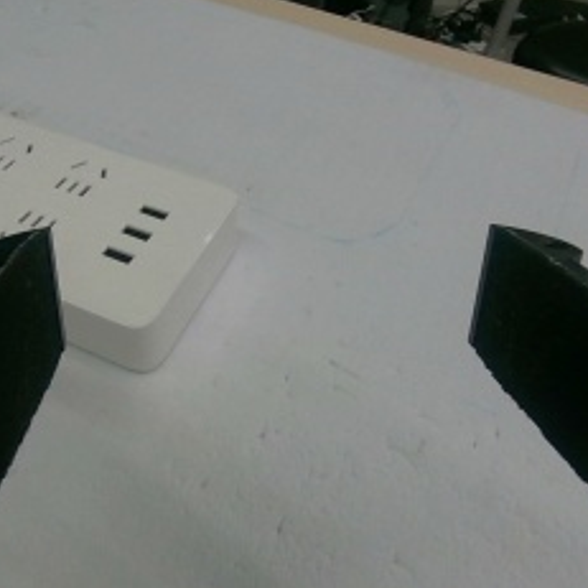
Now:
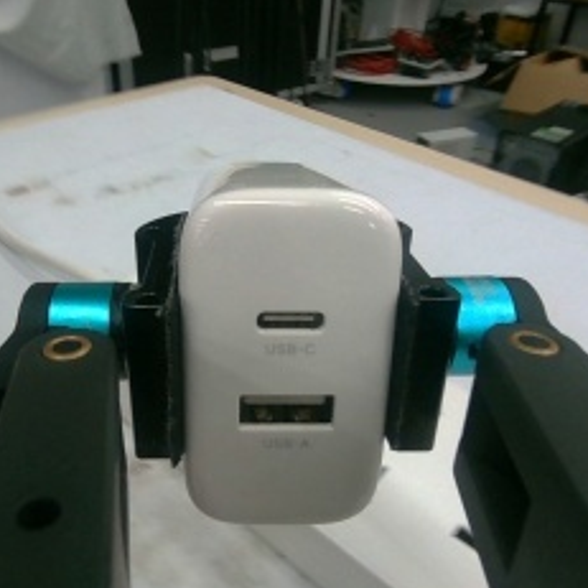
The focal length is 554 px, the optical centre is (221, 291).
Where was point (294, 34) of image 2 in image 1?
out of view
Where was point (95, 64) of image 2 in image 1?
out of view
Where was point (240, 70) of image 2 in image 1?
out of view
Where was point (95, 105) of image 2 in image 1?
out of view
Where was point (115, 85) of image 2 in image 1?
out of view
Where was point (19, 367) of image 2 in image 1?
on the gripper
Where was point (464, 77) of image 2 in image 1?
out of view
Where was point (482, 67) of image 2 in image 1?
out of view
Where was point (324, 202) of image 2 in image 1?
moved
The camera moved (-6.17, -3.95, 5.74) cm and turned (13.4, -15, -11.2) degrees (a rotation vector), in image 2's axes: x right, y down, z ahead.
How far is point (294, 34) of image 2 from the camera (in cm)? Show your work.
In image 1: out of view, so can't triangulate
Depth by eye ≈ 229.5 cm
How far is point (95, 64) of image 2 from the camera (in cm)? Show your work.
In image 1: out of view, so can't triangulate
Depth by eye ≈ 206.4 cm
